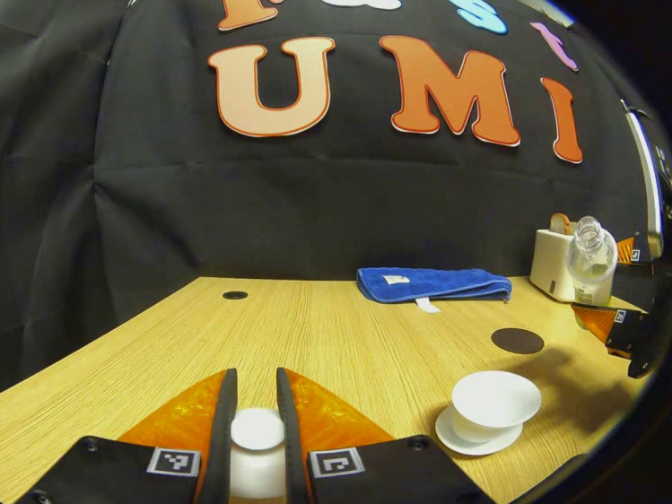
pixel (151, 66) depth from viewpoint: 50 cm.
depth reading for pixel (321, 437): 8 cm.
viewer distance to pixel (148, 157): 56 cm.
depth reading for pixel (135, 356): 28 cm.
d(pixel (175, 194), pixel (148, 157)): 13 cm.
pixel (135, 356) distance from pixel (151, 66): 80 cm.
